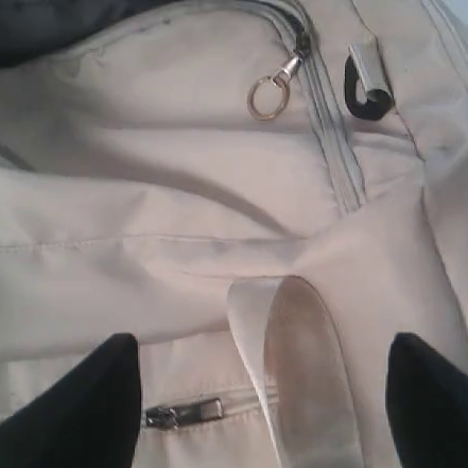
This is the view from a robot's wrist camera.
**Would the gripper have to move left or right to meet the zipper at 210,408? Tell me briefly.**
Hmm, left.

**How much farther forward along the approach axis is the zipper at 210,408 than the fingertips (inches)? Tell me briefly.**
About 4.8 inches.

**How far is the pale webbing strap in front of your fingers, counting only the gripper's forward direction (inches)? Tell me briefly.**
Around 5.6 inches to go.

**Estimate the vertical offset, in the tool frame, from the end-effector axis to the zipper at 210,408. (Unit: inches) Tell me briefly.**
Nudge it 4.3 inches down.

